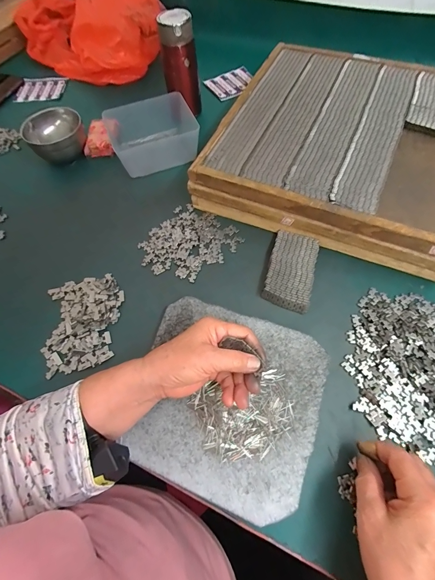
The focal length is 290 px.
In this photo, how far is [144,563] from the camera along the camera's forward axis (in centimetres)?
28.0

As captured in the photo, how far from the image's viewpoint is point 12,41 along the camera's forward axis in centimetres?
80.1

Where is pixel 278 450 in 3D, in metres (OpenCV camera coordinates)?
(0.067, 0.175, 0.315)

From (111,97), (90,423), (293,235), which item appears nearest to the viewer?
(90,423)

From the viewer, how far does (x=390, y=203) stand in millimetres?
393

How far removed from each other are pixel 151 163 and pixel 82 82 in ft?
1.358

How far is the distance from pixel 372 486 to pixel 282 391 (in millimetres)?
119

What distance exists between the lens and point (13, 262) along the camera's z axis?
50.1cm

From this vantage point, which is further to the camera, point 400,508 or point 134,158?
point 134,158

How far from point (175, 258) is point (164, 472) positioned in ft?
0.925

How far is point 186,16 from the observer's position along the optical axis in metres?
0.491

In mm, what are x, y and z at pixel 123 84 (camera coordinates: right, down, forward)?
(-233, -512, 723)

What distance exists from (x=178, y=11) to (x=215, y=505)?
73.0 centimetres

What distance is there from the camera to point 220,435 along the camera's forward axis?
32.2 centimetres

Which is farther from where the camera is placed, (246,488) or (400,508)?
(246,488)

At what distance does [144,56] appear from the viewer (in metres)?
0.681

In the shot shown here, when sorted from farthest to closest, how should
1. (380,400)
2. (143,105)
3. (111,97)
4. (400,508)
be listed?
(111,97) → (143,105) → (380,400) → (400,508)

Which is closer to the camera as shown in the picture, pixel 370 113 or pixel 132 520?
pixel 132 520

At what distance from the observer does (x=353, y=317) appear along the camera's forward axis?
15.29 inches

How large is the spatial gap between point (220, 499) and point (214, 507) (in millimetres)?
10

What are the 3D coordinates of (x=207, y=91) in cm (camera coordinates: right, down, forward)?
(-2.4, -45.5, 66.5)

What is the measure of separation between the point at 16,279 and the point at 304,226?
490 mm

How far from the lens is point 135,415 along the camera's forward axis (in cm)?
30.7
